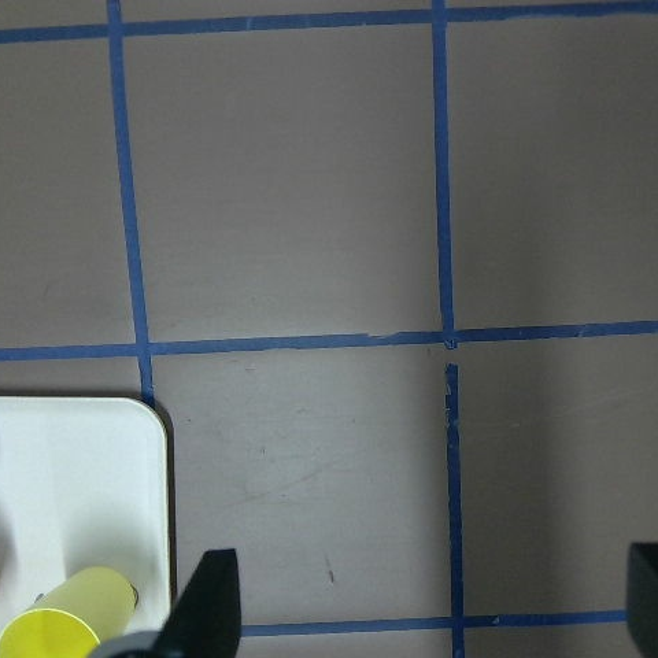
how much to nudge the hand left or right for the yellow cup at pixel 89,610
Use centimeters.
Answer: left 22.3
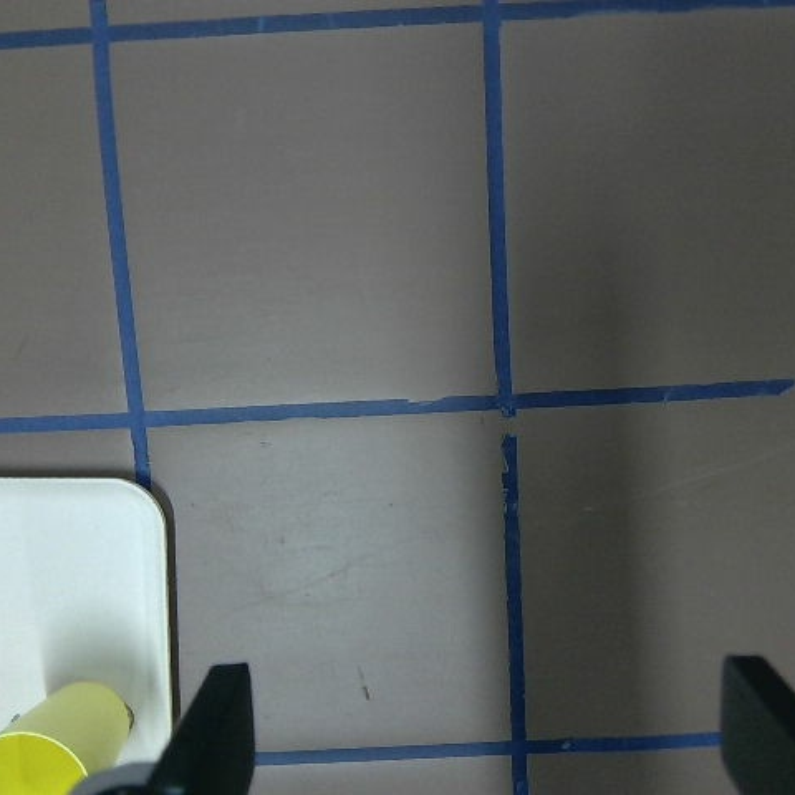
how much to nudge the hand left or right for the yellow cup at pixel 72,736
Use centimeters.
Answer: left 22.2
